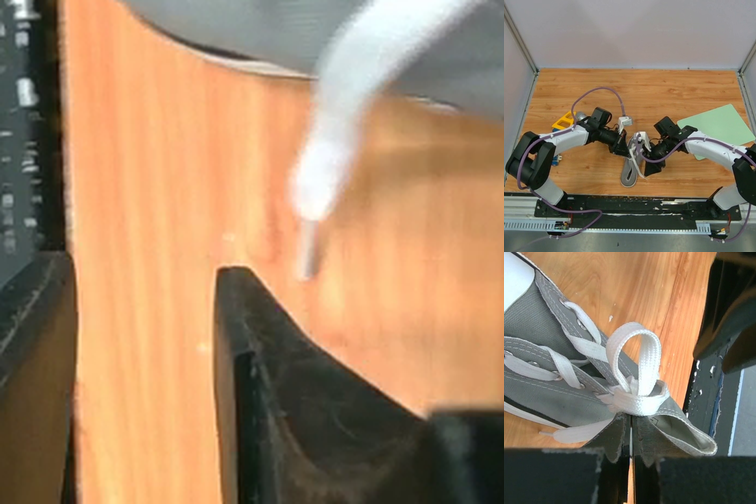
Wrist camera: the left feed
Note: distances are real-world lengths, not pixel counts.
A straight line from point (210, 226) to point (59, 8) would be 7 centimetres long.
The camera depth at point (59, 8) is 24 centimetres.
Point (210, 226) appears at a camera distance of 23 centimetres.
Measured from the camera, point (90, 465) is 26 centimetres away.
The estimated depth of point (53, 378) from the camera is 13 centimetres.
